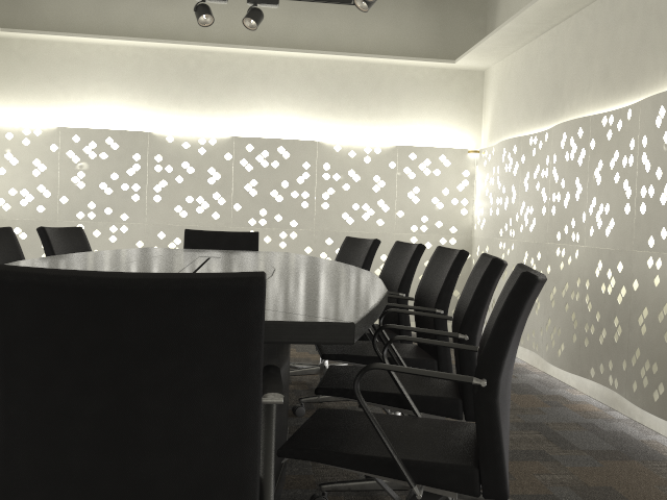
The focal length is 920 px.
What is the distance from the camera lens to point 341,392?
2.49 metres

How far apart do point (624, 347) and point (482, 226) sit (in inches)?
118

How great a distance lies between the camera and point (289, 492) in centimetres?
284

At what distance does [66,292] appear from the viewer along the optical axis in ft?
4.53

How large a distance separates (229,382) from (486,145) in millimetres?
5647

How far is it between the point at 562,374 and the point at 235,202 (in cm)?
282

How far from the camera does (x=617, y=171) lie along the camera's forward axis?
415 centimetres

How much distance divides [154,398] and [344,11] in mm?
5818

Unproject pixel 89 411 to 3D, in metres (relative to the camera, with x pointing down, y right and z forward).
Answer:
(0.25, -0.37, 1.44)

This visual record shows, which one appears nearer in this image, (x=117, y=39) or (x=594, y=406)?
(x=594, y=406)

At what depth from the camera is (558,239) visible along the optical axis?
4.98 metres

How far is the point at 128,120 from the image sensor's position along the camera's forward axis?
22.3ft

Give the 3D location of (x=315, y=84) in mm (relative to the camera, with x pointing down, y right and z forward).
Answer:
(-1224, -130, 6899)

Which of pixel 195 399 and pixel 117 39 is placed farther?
pixel 117 39

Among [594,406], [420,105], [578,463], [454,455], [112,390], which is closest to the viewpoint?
[112,390]

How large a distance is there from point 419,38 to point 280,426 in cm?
477

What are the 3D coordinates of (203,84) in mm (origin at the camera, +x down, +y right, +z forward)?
(-1199, -935, 6829)

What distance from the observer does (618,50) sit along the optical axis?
4.36 metres

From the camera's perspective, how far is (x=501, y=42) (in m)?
5.87

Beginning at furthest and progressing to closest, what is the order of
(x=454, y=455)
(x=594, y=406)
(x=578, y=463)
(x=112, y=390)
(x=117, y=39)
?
(x=117, y=39), (x=594, y=406), (x=578, y=463), (x=454, y=455), (x=112, y=390)

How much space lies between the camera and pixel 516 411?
4.13m

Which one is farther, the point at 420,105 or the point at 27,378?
the point at 420,105

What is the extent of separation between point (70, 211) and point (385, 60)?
8.16 ft
